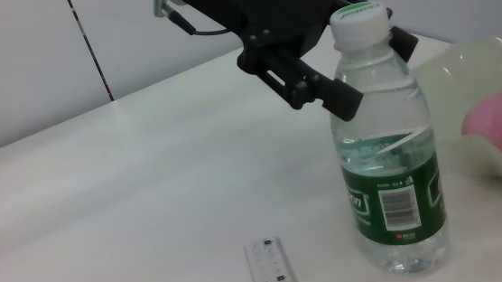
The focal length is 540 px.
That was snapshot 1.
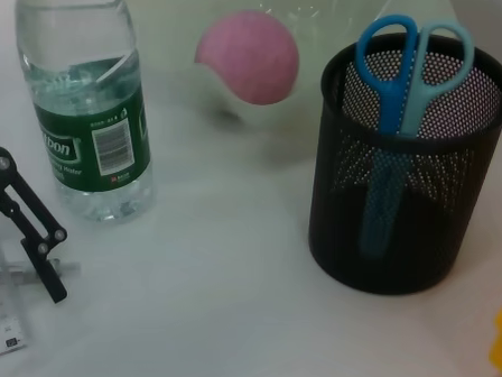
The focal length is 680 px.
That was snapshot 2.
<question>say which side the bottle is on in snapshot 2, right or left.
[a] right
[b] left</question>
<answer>b</answer>
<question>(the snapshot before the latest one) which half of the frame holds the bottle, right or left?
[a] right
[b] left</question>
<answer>a</answer>
